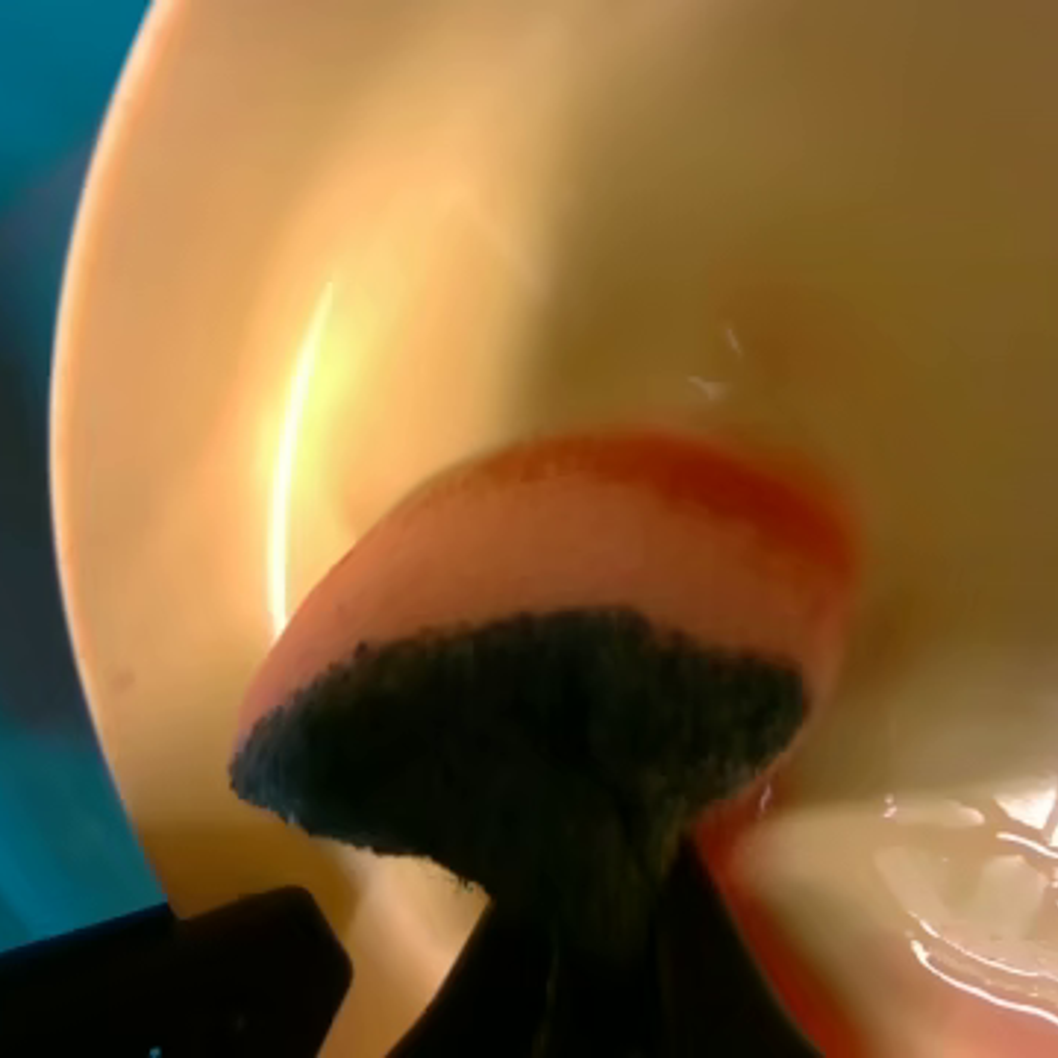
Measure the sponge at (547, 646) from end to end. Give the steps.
True size ≈ 4.8 cm
Opposite edges: (344, 559), (787, 749)
Size in the image = √((787 − 344)² + (749 − 559)²) = 482 px
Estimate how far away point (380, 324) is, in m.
0.091
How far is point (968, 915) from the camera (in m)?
0.095
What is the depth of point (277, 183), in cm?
8.2
